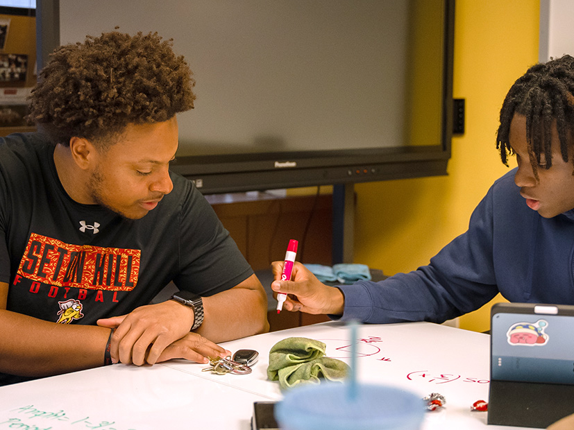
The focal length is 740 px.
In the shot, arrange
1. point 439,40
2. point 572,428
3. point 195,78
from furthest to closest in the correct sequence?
point 439,40, point 195,78, point 572,428

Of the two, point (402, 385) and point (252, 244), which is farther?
point (252, 244)

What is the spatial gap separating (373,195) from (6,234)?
2.02m

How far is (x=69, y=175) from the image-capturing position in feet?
4.92

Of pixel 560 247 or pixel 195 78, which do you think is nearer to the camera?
pixel 560 247

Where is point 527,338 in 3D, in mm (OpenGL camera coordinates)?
(320, -164, -993)

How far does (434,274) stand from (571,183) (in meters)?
0.39

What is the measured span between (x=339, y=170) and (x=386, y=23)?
58 cm

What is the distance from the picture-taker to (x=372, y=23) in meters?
2.66

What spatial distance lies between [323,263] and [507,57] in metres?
1.10

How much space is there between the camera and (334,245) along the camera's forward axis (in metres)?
2.91

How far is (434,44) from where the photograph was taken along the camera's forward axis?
111 inches

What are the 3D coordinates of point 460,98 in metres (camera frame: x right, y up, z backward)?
(0.68, 0.45, -2.90)

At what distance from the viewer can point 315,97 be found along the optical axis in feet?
8.29

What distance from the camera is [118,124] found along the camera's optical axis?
4.67 feet

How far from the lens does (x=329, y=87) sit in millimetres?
2562

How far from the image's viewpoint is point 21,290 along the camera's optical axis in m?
1.42

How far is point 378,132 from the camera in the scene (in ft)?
9.06

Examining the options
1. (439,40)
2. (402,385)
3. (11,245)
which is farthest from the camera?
(439,40)

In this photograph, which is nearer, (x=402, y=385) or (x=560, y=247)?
(x=402, y=385)

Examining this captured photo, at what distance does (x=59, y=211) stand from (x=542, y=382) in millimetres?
957

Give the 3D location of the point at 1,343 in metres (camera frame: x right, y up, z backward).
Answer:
(-0.51, -0.23, -1.31)

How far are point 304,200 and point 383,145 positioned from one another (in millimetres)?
417
